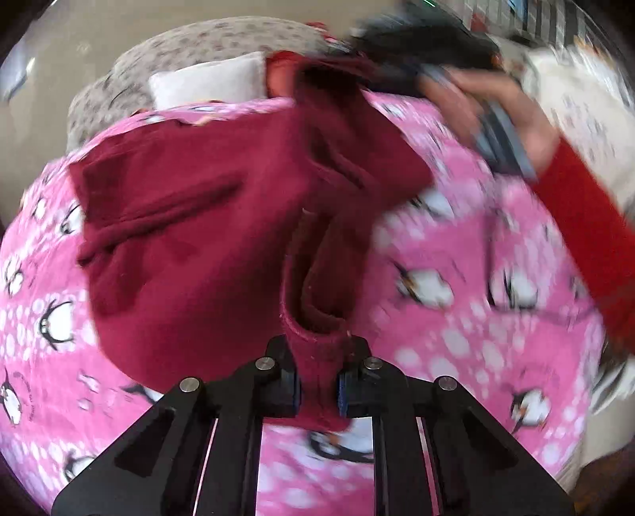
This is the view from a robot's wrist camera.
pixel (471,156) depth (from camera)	0.410 metres
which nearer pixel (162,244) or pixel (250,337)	pixel (250,337)
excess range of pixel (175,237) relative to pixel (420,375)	0.051 metres
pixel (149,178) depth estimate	0.196 metres
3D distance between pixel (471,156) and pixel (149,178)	0.562 metres
